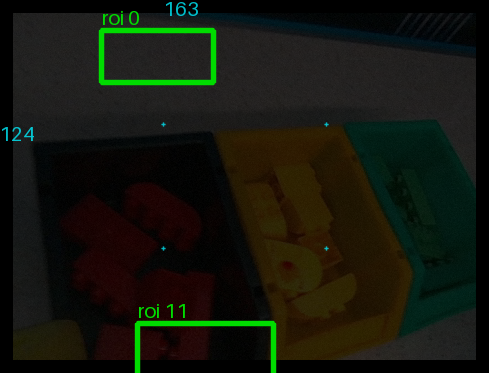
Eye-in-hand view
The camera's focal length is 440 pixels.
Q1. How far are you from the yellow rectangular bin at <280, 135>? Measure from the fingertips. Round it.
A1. Roughly 27cm

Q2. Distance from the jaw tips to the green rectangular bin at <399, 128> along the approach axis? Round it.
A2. Roughly 32cm

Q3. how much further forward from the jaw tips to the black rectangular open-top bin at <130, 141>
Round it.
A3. Roughly 20cm

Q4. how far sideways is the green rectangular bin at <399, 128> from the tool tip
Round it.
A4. 11cm to the right

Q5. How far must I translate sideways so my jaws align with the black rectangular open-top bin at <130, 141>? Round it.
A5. 10cm to the left

